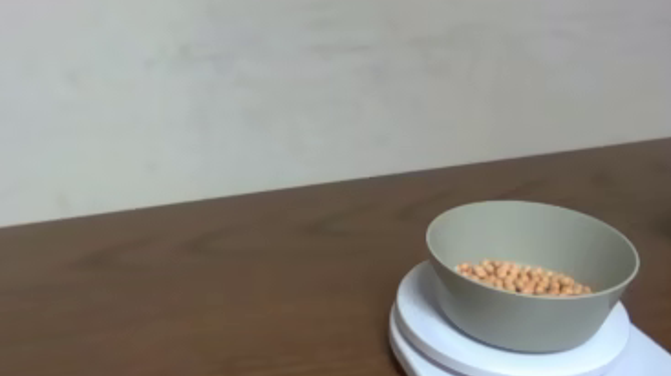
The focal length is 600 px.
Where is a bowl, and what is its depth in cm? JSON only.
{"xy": [520, 232], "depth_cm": 39.9}
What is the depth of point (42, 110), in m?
0.538
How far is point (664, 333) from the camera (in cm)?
40.9
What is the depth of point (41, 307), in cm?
45.2
